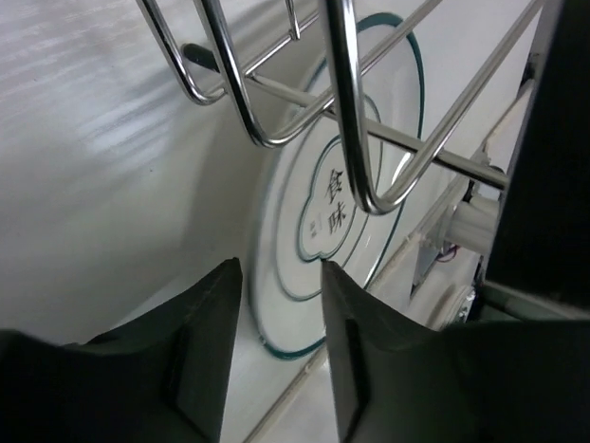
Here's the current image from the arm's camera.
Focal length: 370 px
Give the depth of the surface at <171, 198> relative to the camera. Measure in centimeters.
13.0
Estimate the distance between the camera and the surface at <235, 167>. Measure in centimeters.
14.9
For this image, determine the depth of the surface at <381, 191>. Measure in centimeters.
27.1
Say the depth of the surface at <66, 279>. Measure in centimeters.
11.1
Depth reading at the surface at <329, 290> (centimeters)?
11.1
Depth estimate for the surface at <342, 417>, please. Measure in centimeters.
8.4
